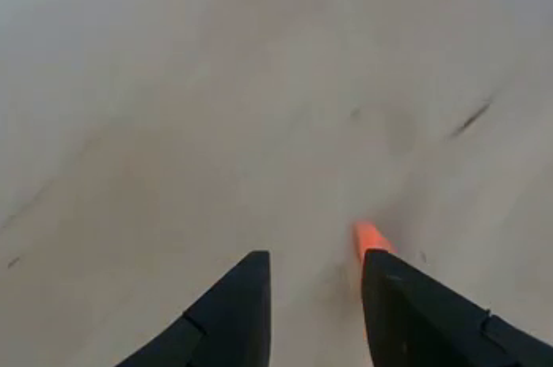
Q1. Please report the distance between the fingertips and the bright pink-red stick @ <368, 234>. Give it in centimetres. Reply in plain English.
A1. The bright pink-red stick @ <368, 234> is 10.1 cm away.

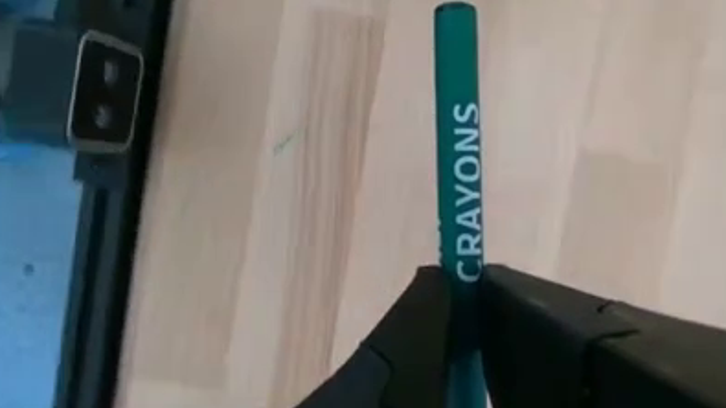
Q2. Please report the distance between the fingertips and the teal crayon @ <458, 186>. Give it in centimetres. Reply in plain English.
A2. The teal crayon @ <458, 186> is 2.3 cm away.

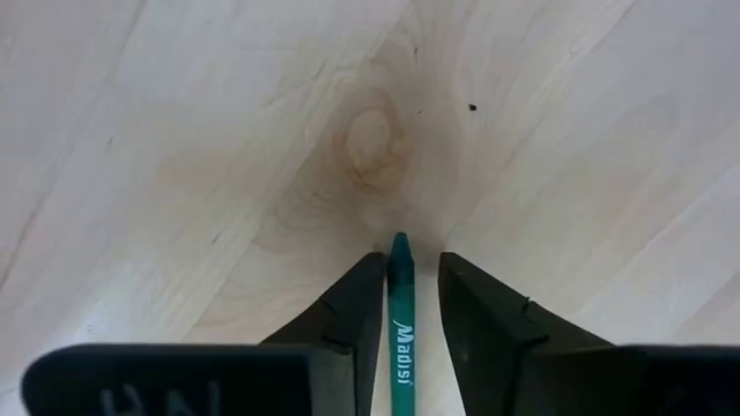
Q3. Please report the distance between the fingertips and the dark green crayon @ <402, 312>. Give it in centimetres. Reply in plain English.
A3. The dark green crayon @ <402, 312> is 1.1 cm away.

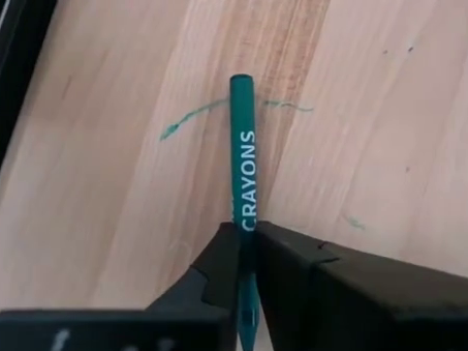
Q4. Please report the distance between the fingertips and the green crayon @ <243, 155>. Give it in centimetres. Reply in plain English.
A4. The green crayon @ <243, 155> is 2.9 cm away.

